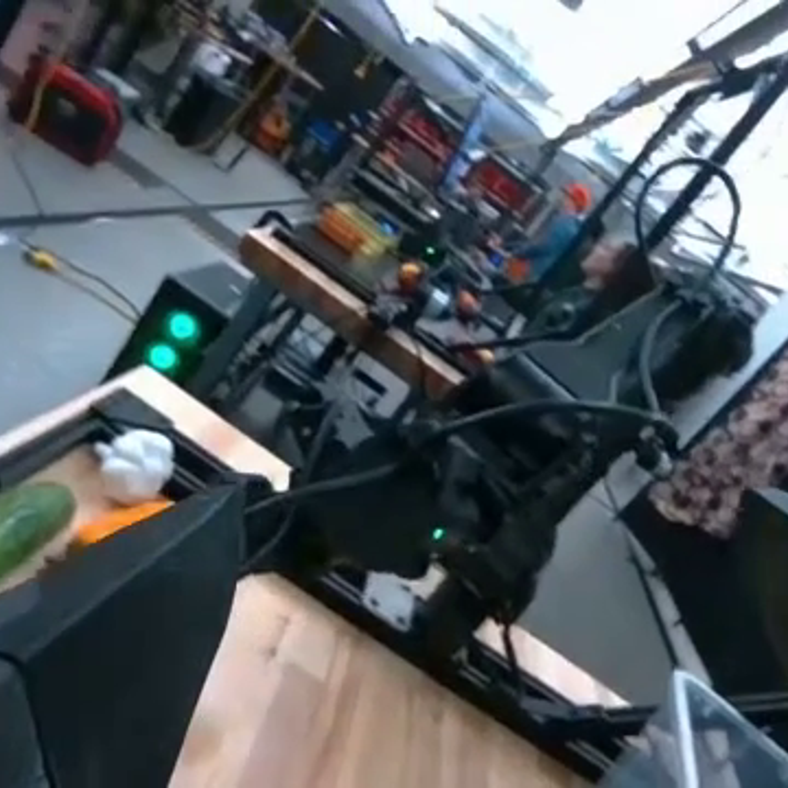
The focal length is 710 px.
wrist cam says up or down from the tool axis for the green cucumber?
down
What's the lateral misalignment of the green cucumber relative to the jaws, in cm? Leave out the unit. Positive means right.
-27
Distance from the jaw tips to the green cucumber along the approach axis, in cm? Leave out the unit.
29
